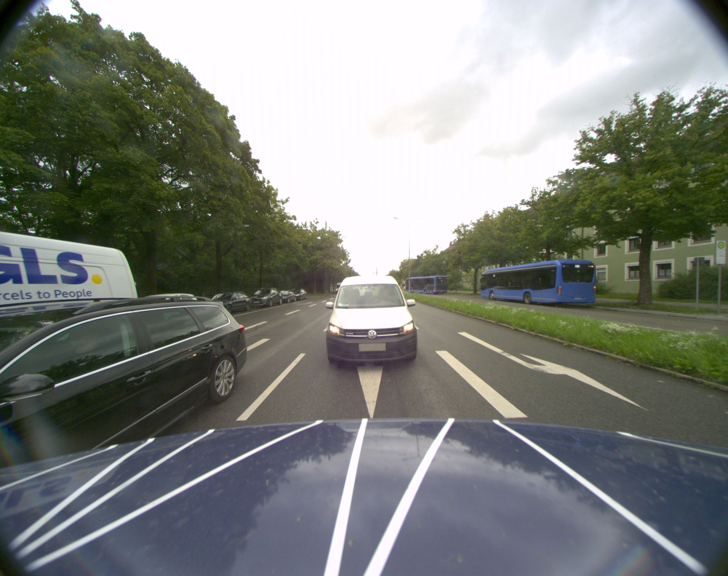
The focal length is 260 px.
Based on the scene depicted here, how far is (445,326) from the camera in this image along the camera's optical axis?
9.69 m

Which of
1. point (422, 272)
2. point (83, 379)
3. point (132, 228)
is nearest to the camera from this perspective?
point (83, 379)

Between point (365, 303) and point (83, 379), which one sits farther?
point (365, 303)

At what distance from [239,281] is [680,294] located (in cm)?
4165

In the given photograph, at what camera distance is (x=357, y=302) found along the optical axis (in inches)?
301

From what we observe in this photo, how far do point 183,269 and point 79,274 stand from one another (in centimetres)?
2371

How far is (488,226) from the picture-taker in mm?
28641

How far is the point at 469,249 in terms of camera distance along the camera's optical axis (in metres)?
33.8

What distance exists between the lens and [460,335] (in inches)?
312

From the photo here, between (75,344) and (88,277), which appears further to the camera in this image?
(88,277)

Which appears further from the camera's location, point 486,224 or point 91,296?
point 486,224

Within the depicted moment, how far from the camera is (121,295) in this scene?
5705 mm

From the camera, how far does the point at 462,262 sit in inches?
1544

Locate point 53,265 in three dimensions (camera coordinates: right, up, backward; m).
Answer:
(-5.57, 0.45, -4.57)

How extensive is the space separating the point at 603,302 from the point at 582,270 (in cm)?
579

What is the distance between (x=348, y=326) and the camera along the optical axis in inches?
184

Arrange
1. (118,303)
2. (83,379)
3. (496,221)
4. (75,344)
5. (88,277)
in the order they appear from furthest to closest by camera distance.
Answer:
(496,221) → (118,303) → (88,277) → (83,379) → (75,344)

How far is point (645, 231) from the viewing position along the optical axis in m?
14.5

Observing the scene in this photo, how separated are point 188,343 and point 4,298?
138 inches

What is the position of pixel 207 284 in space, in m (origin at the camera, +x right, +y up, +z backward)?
(-16.73, 0.65, -27.02)

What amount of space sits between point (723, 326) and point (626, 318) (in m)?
2.69

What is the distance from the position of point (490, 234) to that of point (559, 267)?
54.2 feet

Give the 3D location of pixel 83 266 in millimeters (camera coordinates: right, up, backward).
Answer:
(-5578, 482, -5064)
